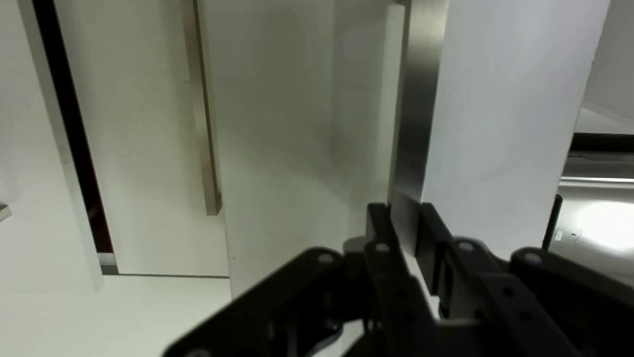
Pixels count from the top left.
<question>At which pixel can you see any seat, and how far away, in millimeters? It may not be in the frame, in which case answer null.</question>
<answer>null</answer>
